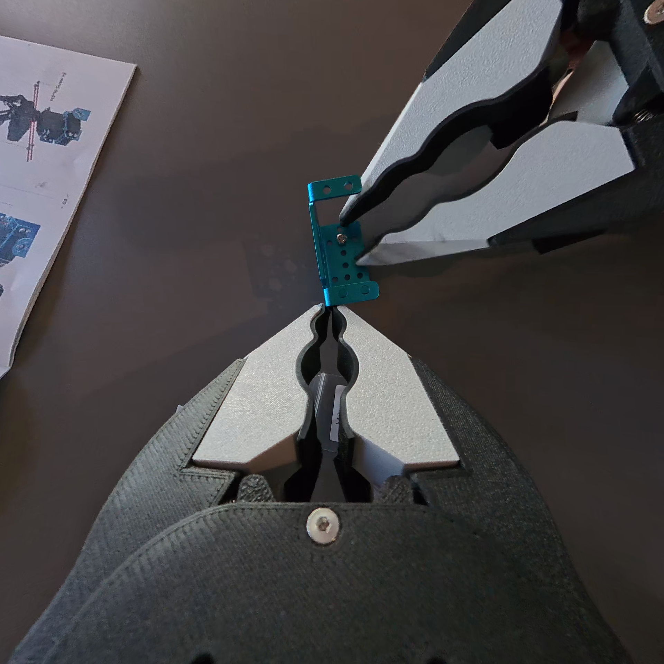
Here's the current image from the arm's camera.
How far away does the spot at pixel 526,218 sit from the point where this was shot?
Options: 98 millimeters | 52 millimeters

98 millimeters

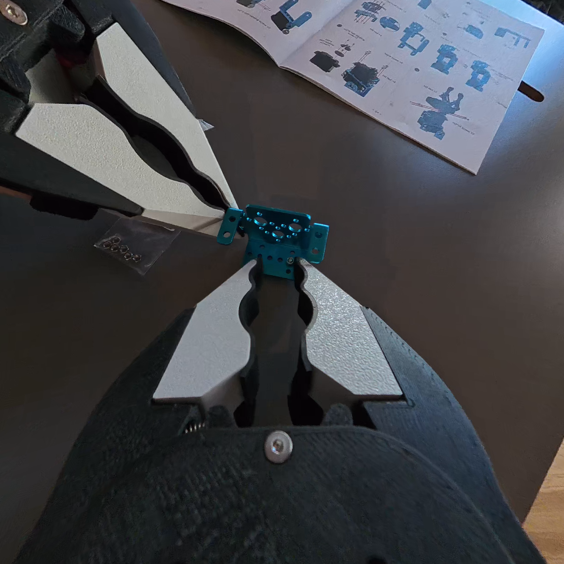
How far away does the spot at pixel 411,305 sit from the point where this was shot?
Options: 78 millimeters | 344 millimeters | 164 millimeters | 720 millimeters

164 millimeters

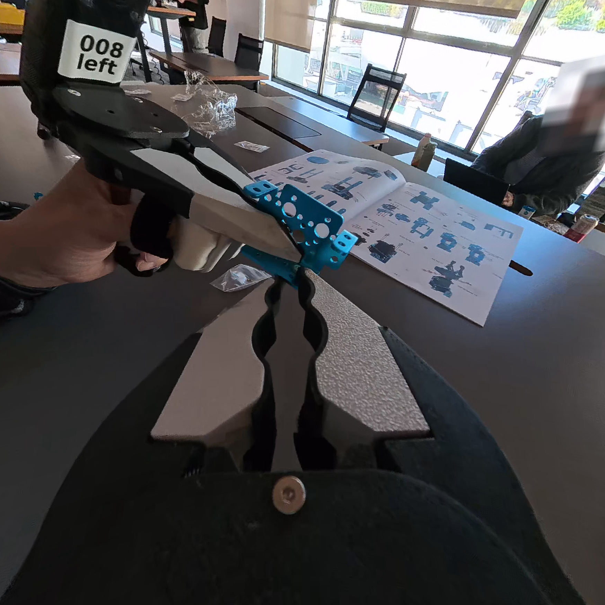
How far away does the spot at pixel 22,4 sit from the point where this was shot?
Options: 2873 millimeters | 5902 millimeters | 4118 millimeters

2873 millimeters

